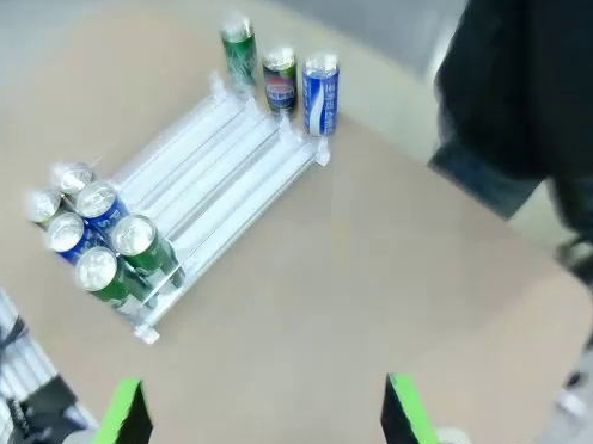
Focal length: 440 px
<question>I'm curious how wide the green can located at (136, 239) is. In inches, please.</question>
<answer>1.9 inches.</answer>
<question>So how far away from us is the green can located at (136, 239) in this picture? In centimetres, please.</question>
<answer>46.4 centimetres.</answer>
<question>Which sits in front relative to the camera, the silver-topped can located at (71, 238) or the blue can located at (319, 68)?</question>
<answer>The silver-topped can.</answer>
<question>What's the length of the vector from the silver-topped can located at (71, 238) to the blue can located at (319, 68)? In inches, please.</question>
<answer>15.3 inches.</answer>
